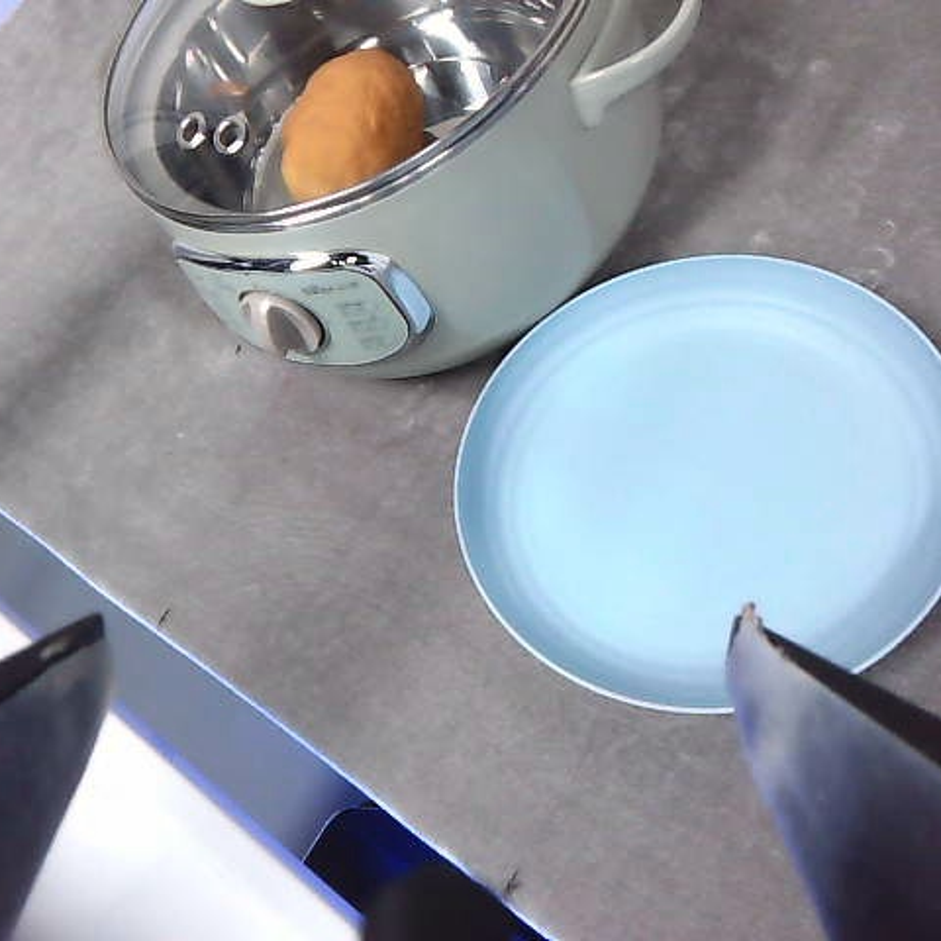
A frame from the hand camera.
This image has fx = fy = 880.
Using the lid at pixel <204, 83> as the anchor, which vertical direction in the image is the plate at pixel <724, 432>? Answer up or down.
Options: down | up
down
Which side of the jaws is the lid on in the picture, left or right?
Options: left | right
left
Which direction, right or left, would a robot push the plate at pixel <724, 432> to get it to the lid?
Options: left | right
left
